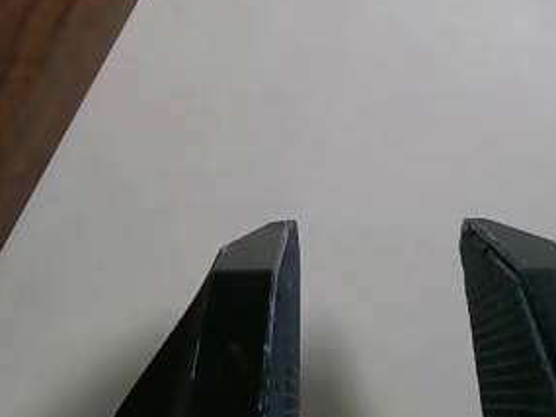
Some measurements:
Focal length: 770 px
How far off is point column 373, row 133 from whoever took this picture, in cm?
Roughly 16.0 cm.

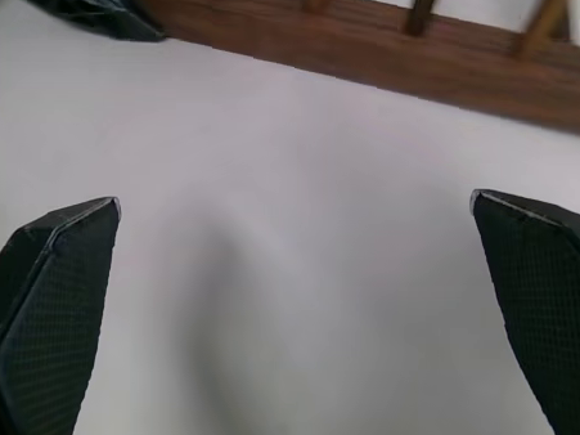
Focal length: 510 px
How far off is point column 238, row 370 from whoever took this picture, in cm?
Roughly 14.0 cm.

